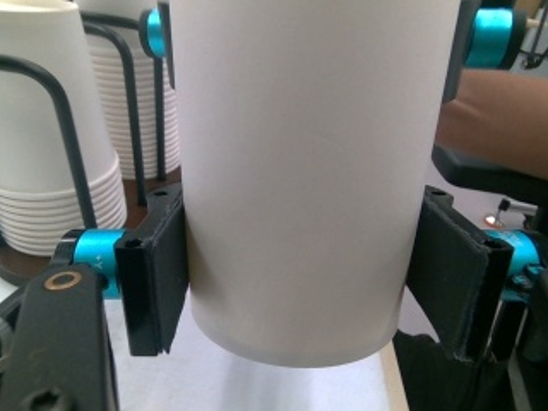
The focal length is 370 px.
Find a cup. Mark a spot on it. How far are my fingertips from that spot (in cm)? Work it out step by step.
Where the fingertips would meet: pixel (293, 230), depth ≈ 11.4 cm
Cup: pixel (293, 172), depth ≈ 7.2 cm
Forward = object depth − fingertip depth = 7.2 − 11.4 = -4.2 cm
Right of the fingertips ≈ -0.4 cm
Down from the fingertips ≈ -1.4 cm
Distance = √(forward² + right² + down²) = √((-4.2)² + (-0.4)² + (-1.4)²) = 4.4 cm
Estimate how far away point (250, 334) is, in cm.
8.6
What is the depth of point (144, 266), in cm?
7.5
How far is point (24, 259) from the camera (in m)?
0.219
